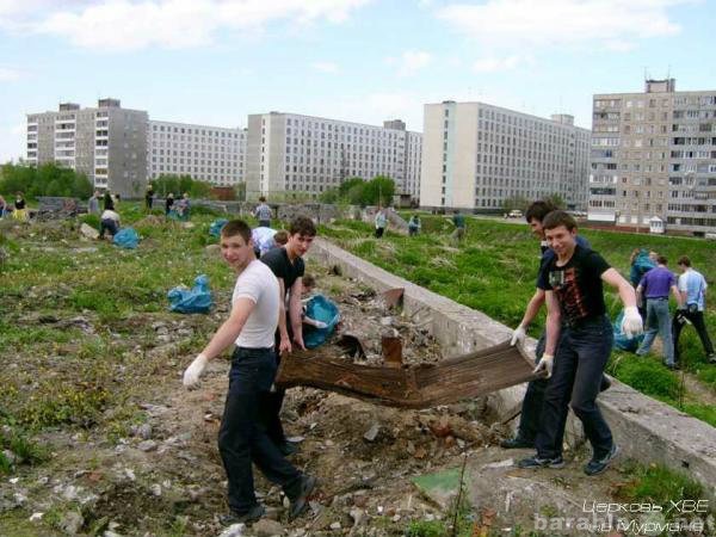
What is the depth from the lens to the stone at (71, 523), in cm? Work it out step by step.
Opposite edges: (71, 510), (71, 535)
True size parallel to the image plane ≈ 12.3 cm
Apparent size = 535 − 510 = 25 px
Focal length ≈ 740 px
Depth = focal length × true size ÷ apparent size = 740 × 12.3 ÷ 25 = 364.1 cm
